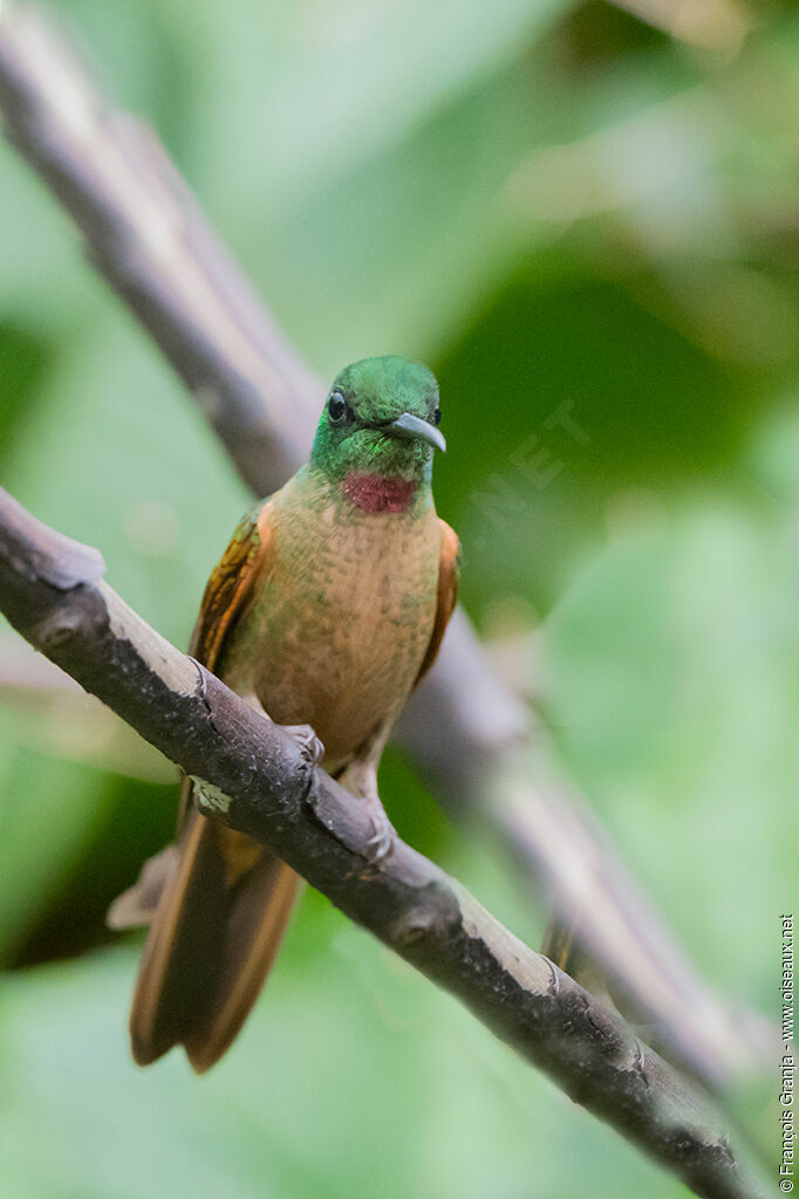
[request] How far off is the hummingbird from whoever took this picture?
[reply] about 0.225 metres
